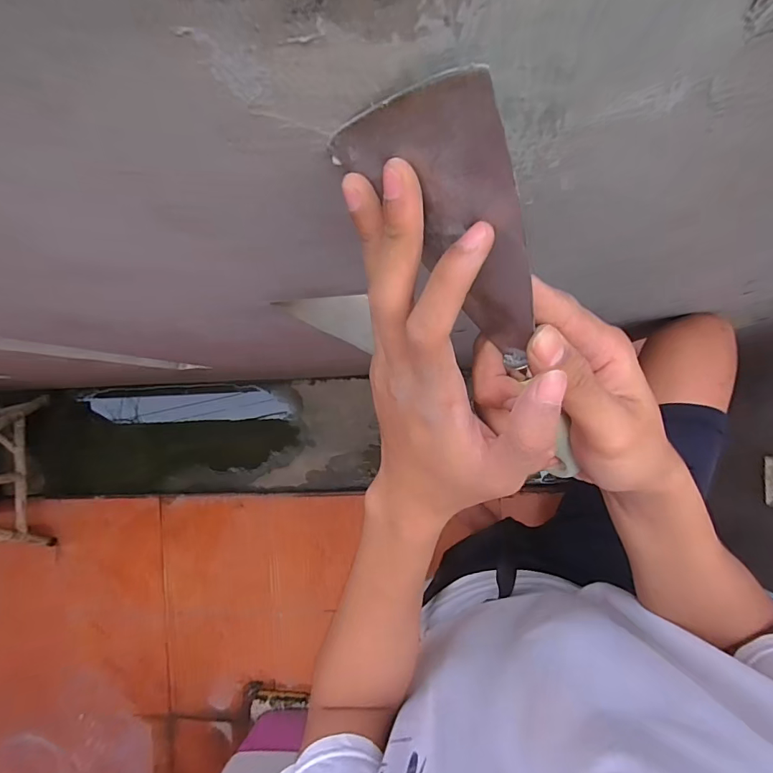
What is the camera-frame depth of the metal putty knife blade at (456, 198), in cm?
17.8
